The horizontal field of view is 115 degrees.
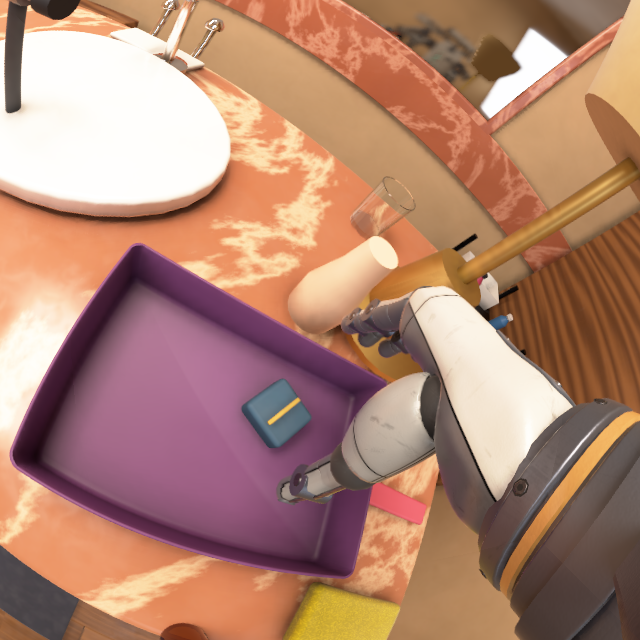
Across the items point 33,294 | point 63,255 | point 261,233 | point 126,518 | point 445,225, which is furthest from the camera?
point 445,225

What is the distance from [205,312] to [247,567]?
0.804 feet

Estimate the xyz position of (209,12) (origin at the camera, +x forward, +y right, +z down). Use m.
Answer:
(0.837, -0.470, -1.307)

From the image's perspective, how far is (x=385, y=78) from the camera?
0.904 m

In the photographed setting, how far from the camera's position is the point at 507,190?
1037 mm

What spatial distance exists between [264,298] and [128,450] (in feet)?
0.700

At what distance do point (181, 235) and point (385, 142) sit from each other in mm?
1087

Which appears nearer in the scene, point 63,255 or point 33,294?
point 33,294

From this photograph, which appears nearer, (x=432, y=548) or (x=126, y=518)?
(x=126, y=518)

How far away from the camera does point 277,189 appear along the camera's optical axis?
43.8cm

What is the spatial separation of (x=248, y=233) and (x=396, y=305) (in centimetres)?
27.5

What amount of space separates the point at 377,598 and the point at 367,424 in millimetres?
321

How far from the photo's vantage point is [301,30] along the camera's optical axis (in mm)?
838

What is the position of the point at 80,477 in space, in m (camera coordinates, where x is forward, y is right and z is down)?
(0.180, -0.190, 0.125)

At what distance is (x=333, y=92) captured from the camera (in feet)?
3.357

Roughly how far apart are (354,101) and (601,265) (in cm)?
115.9

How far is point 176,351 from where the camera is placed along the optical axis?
27.1 cm

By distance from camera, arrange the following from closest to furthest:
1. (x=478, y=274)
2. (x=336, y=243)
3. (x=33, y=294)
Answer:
(x=33, y=294) → (x=478, y=274) → (x=336, y=243)

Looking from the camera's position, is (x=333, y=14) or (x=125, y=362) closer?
(x=125, y=362)

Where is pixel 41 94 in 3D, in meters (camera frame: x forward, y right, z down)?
(0.228, -0.374, -0.303)

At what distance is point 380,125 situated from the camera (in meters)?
1.069

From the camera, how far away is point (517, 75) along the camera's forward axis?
0.710 metres

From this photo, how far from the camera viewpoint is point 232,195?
0.386 m
